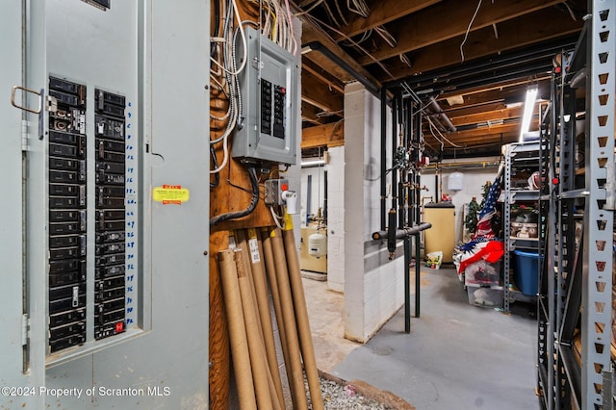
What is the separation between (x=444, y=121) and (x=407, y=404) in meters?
3.48

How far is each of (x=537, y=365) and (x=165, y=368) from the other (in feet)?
7.19

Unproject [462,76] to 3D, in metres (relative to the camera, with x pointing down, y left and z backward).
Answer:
(-1.15, -1.38, -2.40)

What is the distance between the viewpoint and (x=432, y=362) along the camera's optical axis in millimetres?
2086

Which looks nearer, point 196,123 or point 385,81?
point 196,123

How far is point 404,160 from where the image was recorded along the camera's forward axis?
8.26 feet

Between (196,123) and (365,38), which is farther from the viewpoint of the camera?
(365,38)

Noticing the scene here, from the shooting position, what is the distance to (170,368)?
788 millimetres

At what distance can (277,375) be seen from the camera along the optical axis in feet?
3.85

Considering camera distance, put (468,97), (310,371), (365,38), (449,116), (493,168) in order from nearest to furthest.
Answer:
(310,371), (365,38), (468,97), (449,116), (493,168)

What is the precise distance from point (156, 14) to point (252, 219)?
2.39ft

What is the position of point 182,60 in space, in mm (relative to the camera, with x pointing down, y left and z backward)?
(-436, 378, -811)

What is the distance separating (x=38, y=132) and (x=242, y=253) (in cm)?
71

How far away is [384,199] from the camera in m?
2.59

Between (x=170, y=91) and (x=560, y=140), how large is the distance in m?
1.68

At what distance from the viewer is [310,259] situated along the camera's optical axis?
476 cm

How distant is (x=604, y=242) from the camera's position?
2.56ft

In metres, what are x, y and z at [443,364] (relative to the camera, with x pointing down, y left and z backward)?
(1.22, -1.03, -2.06)

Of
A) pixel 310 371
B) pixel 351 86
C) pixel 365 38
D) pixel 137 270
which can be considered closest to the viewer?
pixel 137 270

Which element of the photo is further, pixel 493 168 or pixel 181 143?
pixel 493 168

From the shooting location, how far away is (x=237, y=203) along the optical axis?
42.0 inches

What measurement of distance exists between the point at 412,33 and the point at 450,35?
0.91ft

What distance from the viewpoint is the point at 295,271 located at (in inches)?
51.4
